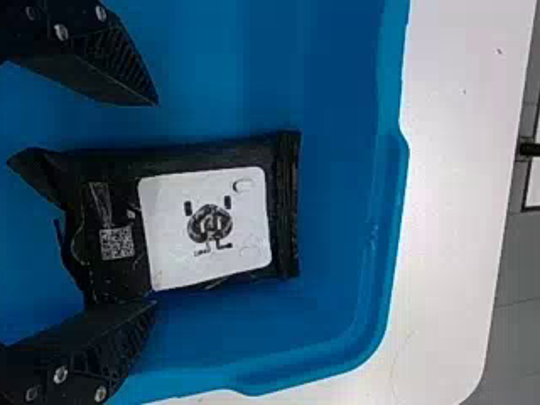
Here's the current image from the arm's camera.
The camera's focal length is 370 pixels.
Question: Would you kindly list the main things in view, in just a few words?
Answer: Gripper fingers, black packet, blue bin, white table.

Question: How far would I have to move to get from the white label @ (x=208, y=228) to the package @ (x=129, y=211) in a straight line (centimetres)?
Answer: around 3.8 centimetres

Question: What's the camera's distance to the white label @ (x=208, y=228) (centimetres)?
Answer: around 18.6 centimetres

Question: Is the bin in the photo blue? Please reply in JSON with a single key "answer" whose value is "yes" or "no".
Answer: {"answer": "yes"}

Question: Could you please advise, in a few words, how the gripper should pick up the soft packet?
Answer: Grip it gently across its middle.

